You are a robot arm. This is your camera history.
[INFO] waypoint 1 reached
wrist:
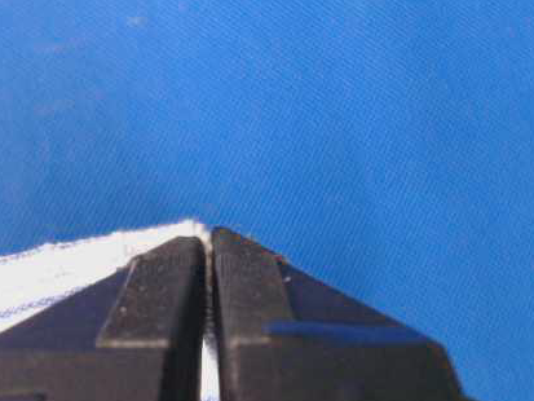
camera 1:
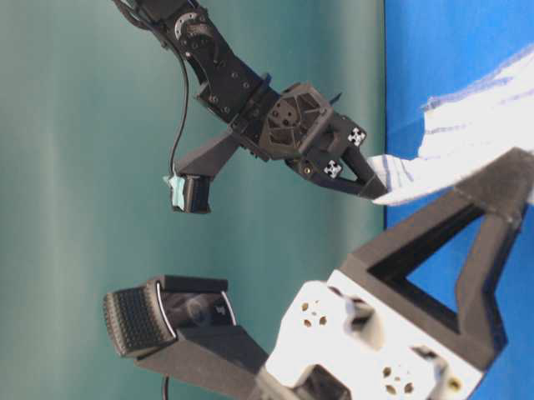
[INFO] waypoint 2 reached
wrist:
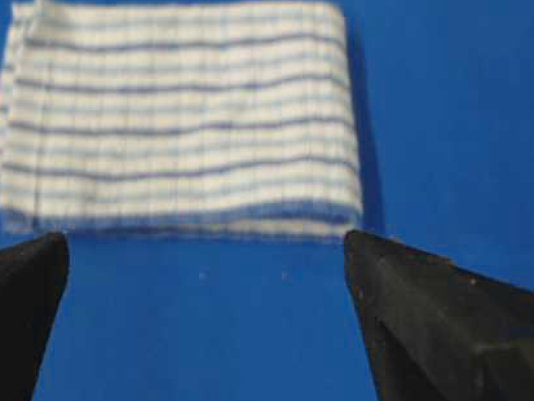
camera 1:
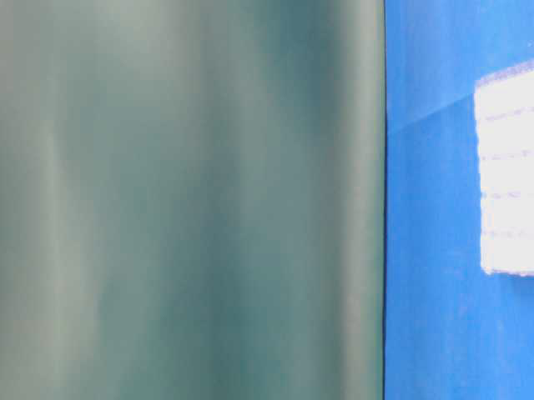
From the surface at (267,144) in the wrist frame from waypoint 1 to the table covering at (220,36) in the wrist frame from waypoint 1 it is 3 centimetres.
